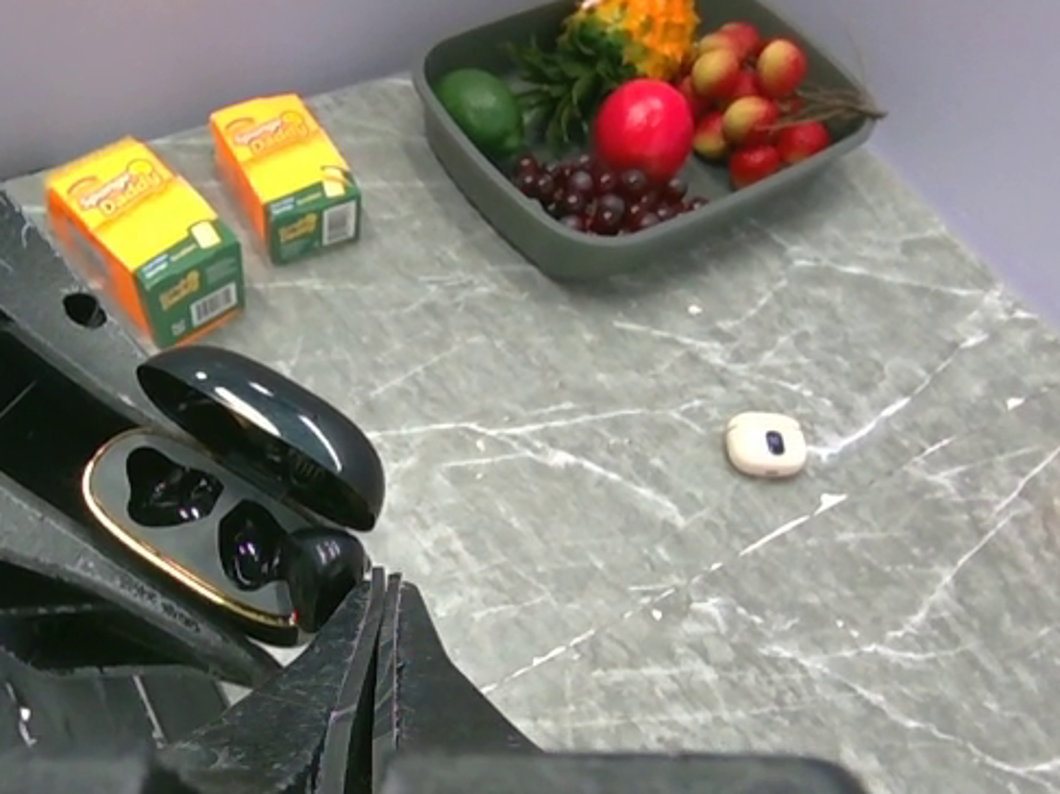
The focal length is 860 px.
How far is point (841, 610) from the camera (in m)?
0.549
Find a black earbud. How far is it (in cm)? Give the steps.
Position in the image: (173, 494)
Opposite edges: (129, 478), (206, 514)
Apparent size = √((206 - 129)² + (514 - 478)²) = 85 px
Real size ≈ 1.7 cm
Depth = focal length · real size / apparent size = 860 · 1.7 / 85 = 17.2 cm
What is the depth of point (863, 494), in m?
0.593
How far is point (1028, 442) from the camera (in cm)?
63.0
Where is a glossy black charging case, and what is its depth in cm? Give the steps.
Position in the image: (275, 462)
Opposite edges: (171, 577), (301, 389)
Apparent size = √((301 - 171)² + (577 - 389)²) = 229 px
Real size ≈ 4.2 cm
Depth = focal length · real size / apparent size = 860 · 4.2 / 229 = 15.8 cm
